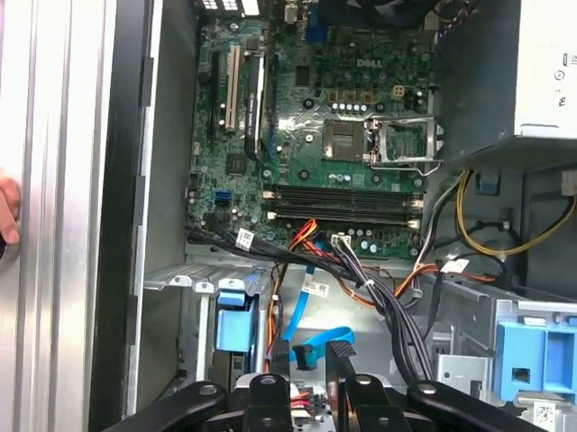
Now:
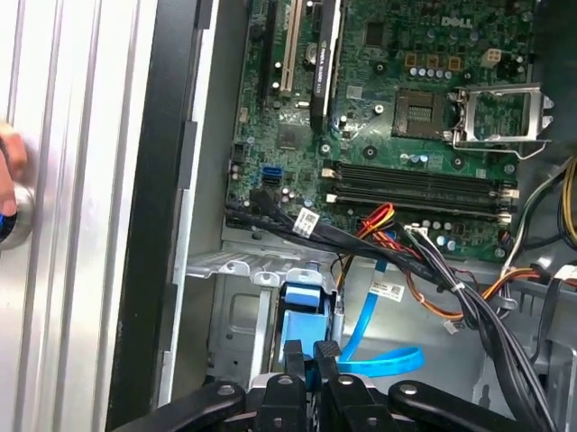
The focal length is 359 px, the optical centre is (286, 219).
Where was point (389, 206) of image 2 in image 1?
[312, 221]
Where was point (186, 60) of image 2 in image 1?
[133, 132]
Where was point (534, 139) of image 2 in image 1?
[431, 159]
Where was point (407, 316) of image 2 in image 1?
[346, 308]
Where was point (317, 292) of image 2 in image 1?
[242, 295]
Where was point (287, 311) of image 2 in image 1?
[221, 311]
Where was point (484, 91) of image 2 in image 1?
[393, 120]
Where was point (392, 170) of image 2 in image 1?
[323, 189]
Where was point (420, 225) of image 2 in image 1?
[345, 233]
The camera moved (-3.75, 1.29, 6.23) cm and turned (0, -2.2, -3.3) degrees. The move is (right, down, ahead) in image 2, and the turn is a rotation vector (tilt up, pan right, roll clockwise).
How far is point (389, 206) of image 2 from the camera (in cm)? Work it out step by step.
Same point in image 1: (312, 221)
Lens distortion: small
With the camera's turn undone = (312, 221) rotated by (0, 2.2, 3.3) degrees = (326, 223)
Parallax in x = 326 - 389 = -63 px
Pixels from centre = 326 - 286 = 40 px
Depth = (focal length * move right - pixels from centre * move ahead) / parallax = (359 * (-3.75) - 40 * 6.23) / (-63) = (-1346.25 - 249.2) / (-63) = -1595.45 / (-63) = 25.3 cm
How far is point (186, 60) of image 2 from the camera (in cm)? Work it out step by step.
Same point in image 1: (133, 132)
Lens distortion: small
With the camera's turn undone = (133, 132) rotated by (0, 2.2, 3.3) degrees = (154, 125)
Parallax in y = 125 - 60 = 65 px
Pixels from centre = 125 - 219 = -94 px
Depth = (focal length * move down - pixels from centre * move ahead) / parallax = (359 * 1.29 - (-94) * 6.23) / 65 = (463.11 - (-585.62)) / 65 = 1048.73 / 65 = 16.1 cm
